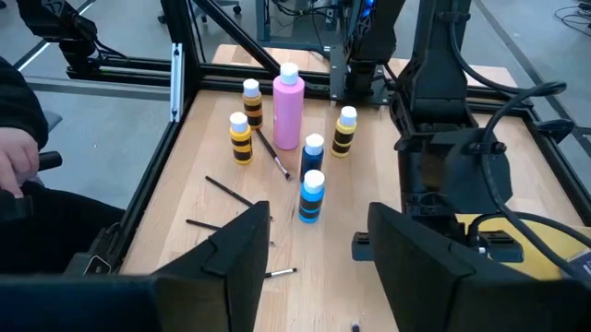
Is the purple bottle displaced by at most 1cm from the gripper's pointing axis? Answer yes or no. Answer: No.
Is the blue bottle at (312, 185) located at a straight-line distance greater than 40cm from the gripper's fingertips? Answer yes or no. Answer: No.
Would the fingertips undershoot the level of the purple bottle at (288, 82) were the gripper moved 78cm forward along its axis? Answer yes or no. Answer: No.
